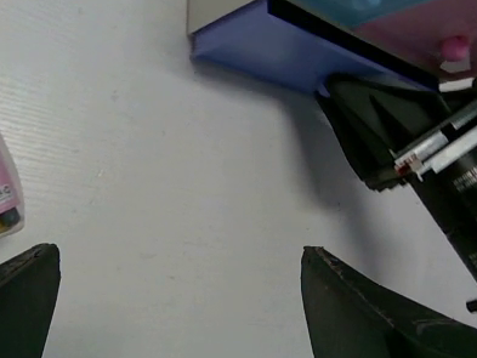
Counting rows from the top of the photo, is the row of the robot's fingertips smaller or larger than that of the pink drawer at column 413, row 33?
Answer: larger
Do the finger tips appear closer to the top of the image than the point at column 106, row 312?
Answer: yes
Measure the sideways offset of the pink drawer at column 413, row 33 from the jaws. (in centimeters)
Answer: 15.1 centimeters right
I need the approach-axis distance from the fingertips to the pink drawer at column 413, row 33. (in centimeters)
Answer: 21.0 centimeters
